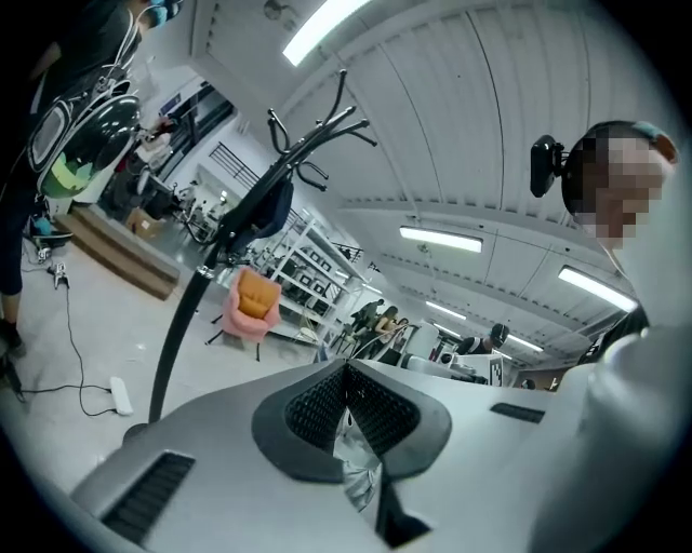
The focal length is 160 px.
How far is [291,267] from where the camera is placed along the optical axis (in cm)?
244.5

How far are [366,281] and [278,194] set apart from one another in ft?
10.575

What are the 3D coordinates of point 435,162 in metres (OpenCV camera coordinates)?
(0.965, -1.233, 1.405)

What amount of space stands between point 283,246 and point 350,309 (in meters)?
2.071

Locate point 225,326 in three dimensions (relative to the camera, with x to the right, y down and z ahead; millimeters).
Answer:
(-1263, 524, 1469)

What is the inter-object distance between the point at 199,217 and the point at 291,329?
11.409 feet

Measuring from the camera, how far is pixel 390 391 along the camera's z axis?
0.216 feet

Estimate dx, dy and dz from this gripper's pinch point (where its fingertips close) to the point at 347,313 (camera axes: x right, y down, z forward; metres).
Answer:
(0.055, 0.796, 3.635)

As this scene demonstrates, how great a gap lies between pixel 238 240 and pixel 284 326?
105.13 inches

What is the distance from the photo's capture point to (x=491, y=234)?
5.532ft

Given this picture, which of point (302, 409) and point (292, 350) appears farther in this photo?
point (292, 350)

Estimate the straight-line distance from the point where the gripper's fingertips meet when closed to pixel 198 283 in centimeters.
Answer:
45.3

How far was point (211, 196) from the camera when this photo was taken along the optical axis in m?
3.826

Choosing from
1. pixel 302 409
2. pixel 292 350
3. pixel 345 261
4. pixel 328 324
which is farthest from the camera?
pixel 328 324

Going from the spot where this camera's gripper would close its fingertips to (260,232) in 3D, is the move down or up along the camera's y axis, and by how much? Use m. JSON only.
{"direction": "up", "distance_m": 0.174}

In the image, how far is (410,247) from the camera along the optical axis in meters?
3.224

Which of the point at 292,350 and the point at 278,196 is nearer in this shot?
the point at 278,196

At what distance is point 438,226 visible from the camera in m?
2.168

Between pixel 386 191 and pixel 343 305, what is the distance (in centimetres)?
249.0

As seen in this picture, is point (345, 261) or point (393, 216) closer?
point (393, 216)

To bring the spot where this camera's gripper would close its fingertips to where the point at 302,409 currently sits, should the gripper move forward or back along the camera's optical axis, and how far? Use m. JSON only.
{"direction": "back", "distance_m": 0.047}

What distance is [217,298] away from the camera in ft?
7.152

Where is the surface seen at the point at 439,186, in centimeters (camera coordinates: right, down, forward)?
(113.0, -109.2, 164.5)

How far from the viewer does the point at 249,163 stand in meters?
4.160

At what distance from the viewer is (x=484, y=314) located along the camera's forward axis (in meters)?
3.491

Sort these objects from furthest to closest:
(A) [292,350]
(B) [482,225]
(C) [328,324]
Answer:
(C) [328,324] > (A) [292,350] > (B) [482,225]

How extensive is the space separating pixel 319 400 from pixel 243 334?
74.28 inches
